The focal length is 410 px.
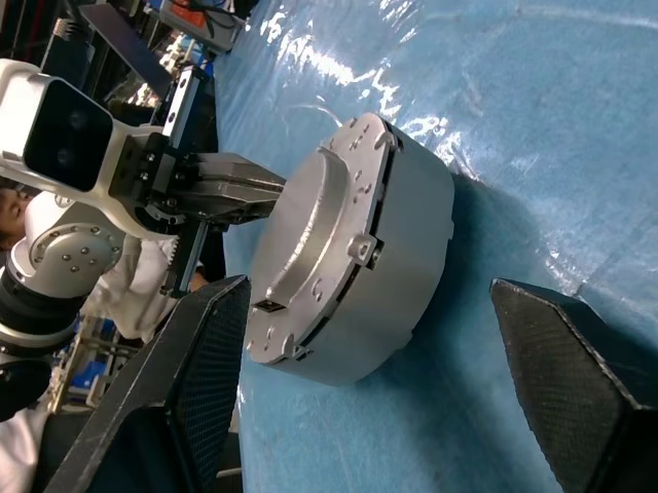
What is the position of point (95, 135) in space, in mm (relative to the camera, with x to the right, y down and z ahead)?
(-102, -52, 178)

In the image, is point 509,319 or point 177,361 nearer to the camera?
point 177,361

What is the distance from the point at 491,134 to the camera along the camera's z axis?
139 mm

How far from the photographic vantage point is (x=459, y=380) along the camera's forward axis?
11.6 centimetres

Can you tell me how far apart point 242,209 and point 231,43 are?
85.8 cm

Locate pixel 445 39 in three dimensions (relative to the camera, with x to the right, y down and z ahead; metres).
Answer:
(0.055, -0.097, 0.183)

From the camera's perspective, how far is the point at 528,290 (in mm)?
85

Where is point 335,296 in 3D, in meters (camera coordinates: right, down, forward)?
(0.003, 0.012, 0.108)

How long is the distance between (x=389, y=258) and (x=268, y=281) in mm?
40

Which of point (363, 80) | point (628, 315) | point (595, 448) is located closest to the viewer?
point (595, 448)

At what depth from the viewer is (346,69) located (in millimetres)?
274

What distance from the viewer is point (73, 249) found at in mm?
258

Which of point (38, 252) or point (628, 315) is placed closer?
point (628, 315)

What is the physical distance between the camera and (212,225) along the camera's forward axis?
0.212 meters

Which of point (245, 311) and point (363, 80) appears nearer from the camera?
point (245, 311)

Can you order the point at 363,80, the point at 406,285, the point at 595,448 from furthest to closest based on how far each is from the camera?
the point at 363,80 → the point at 406,285 → the point at 595,448

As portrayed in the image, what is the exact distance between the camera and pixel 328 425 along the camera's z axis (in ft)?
0.529

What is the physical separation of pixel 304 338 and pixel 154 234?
137 mm

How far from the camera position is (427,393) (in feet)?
0.407

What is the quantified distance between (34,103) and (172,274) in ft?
0.318

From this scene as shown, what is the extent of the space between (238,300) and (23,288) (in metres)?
0.252

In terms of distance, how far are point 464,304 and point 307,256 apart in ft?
0.164

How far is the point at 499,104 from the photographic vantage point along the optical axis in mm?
141
